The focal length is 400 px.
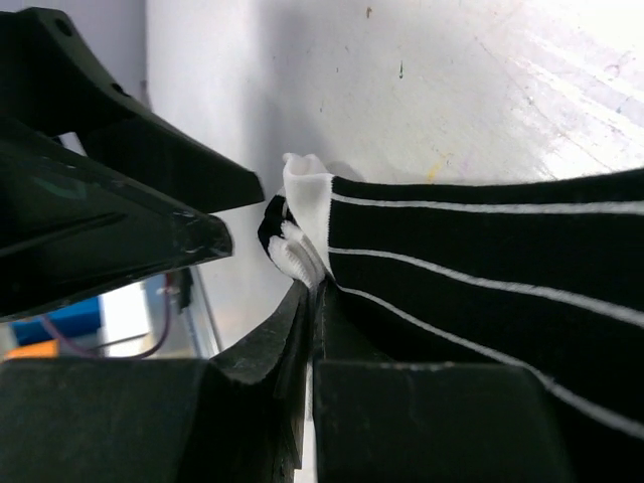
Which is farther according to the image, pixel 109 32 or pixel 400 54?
pixel 109 32

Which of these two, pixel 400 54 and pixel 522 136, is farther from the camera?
pixel 400 54

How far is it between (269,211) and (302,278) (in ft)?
0.097

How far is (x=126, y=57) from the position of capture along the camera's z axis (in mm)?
585

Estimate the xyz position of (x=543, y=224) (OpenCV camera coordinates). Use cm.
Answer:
(4.1, -0.3, 7.6)

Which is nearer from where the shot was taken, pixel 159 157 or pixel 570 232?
pixel 570 232

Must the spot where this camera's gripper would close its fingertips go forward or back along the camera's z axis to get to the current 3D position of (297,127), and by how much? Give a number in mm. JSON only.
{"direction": "forward", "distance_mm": 21}

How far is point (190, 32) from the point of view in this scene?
0.319 meters

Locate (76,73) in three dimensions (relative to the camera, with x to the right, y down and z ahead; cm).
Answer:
(-10.9, -7.1, 16.8)

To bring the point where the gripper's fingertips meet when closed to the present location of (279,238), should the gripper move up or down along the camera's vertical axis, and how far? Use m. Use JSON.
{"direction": "up", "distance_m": 0.019}

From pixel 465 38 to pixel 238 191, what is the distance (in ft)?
0.404

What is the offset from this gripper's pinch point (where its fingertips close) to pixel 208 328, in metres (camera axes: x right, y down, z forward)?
(-0.108, 0.065, 0.221)

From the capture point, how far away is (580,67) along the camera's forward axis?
7.0 centimetres

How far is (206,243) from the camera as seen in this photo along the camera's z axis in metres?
0.137

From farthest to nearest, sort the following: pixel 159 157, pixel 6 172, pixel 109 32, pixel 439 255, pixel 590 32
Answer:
pixel 109 32, pixel 159 157, pixel 6 172, pixel 439 255, pixel 590 32

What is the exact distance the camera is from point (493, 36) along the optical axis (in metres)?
0.085

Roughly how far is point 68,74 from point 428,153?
0.524 ft

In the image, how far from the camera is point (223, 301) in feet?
1.029

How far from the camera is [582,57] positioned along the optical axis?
7.0cm

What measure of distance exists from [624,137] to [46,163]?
149 mm

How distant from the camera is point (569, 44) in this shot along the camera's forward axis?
0.235 ft

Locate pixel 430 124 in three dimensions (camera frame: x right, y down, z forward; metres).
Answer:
(0.026, -0.030, 0.103)

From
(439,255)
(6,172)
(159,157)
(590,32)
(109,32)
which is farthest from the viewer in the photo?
(109,32)

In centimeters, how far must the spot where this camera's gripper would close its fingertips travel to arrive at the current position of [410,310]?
5.1

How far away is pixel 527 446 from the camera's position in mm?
29

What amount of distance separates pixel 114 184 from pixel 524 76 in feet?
0.396

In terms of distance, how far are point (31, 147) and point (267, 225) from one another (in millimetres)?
77
